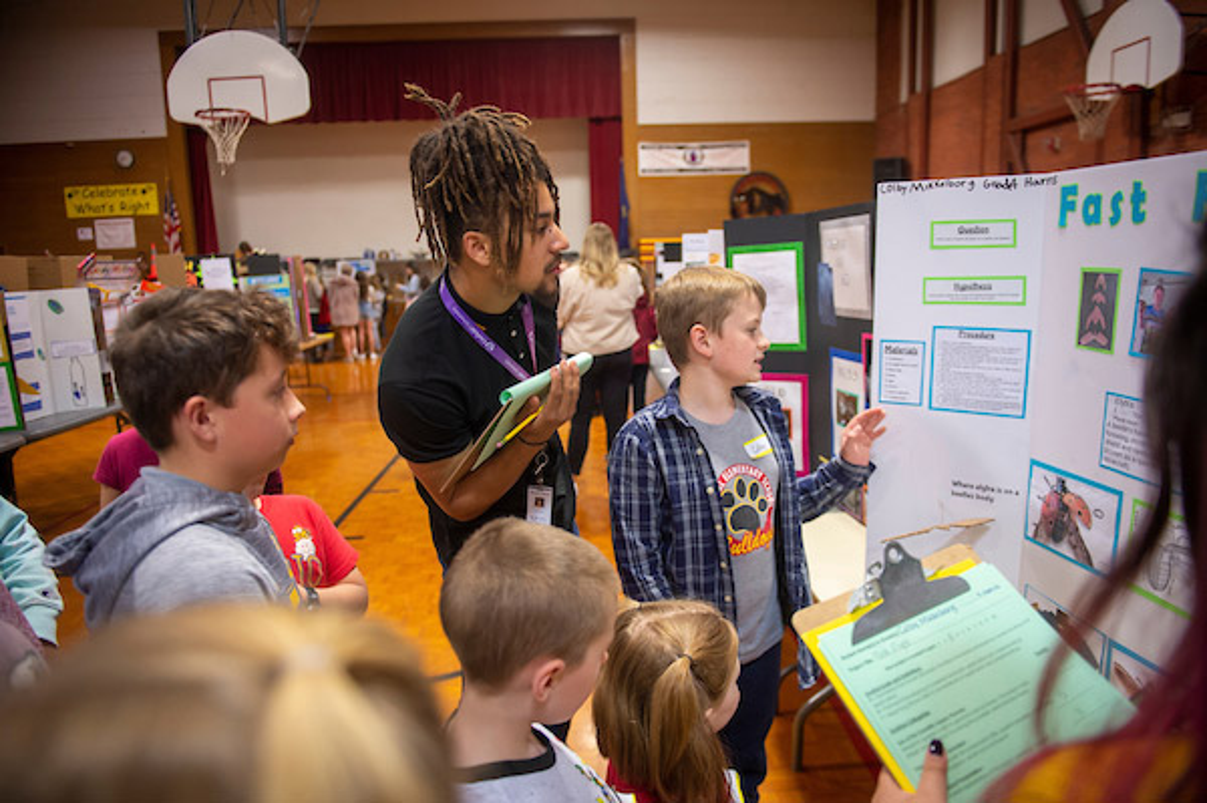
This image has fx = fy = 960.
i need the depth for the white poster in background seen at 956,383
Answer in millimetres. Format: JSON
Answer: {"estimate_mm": 1636}
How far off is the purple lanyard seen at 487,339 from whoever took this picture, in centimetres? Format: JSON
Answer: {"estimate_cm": 160.7}
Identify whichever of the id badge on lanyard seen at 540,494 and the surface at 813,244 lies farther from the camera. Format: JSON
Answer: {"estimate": "surface at 813,244"}
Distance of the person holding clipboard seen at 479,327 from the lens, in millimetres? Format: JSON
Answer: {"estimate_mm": 1609}
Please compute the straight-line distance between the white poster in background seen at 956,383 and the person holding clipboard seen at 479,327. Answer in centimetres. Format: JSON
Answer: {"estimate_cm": 81.6}
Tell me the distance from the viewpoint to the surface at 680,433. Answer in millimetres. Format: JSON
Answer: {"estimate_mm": 1799}
